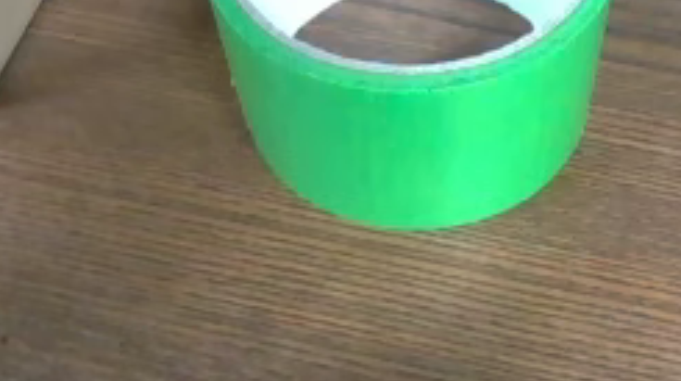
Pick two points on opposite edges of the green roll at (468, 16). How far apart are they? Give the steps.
True size ~ 7.8 cm
Opposite edges: (218, 16), (604, 16)
Size in pixels = 604 - 218 = 386 px
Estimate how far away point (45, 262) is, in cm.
20.9
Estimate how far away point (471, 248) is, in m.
0.21
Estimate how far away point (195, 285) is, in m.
0.21
